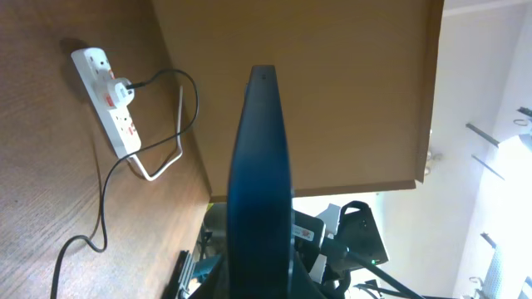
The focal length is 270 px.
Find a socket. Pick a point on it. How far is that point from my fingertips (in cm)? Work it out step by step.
Where the fingertips would meet: pixel (263, 245), depth ≈ 9.5 cm
Socket: pixel (91, 61), depth ≈ 45.7 cm
Forward = object depth - fingertip depth = 45.7 - 9.5 = 36.2 cm
Right of the fingertips ≈ -29.8 cm
Down from the fingertips ≈ -18.5 cm
Total distance = √(forward² + right² + down²) = √(36.2² + (-29.8)² + (-18.5)²) = 50.4 cm
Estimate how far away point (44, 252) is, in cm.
35.6
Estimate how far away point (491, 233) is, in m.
2.741
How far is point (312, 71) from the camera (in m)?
0.833
